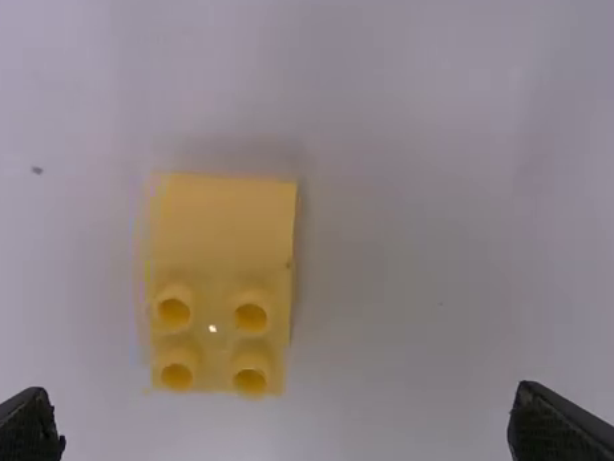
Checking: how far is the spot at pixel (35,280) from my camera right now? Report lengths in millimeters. 132
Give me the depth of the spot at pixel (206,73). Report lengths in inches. 4.4
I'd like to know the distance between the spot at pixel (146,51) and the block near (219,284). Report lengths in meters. 0.053
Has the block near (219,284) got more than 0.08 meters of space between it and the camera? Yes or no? Yes
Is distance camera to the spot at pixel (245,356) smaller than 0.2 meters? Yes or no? Yes
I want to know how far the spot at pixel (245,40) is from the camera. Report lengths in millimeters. 110
